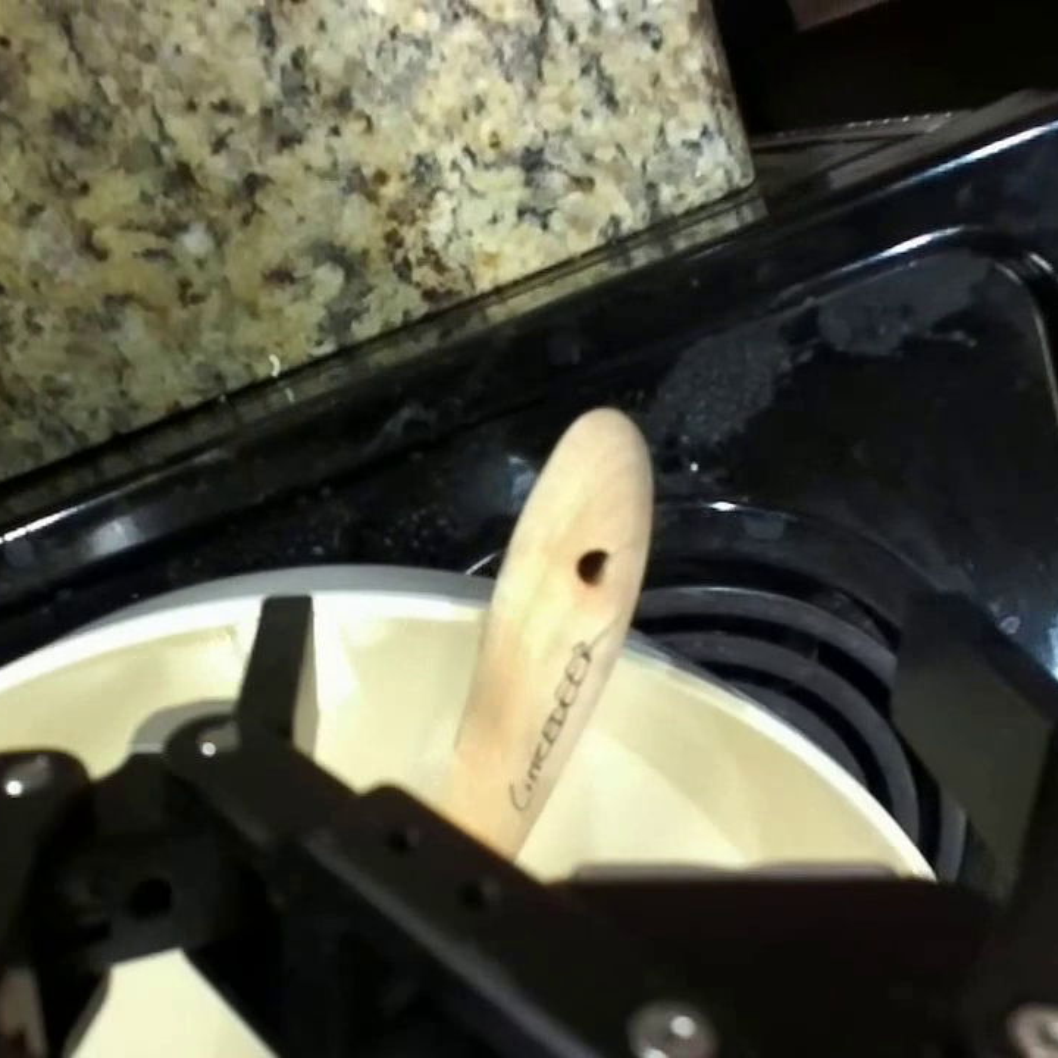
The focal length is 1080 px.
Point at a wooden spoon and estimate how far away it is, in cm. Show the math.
Position in the image: (545, 661)
Edges: (488, 609), (620, 653)
Span in the image = √((620 - 488)² + (653 - 609)²) = 139 px
True span ≈ 2.3 cm
Distance from the camera = focal length × true span / span in the image = 1080 × 2.3 / 139 = 17.9 cm
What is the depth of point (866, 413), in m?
0.253
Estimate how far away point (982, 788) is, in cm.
13.5
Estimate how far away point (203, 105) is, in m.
0.277
